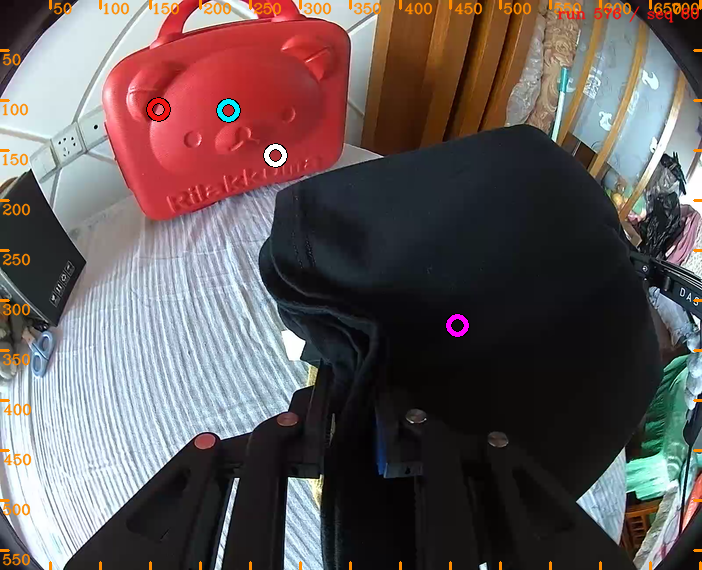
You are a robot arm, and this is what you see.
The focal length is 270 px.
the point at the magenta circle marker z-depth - 13.7 cm
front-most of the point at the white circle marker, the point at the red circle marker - the point at the red circle marker
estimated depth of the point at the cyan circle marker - 18.5 cm
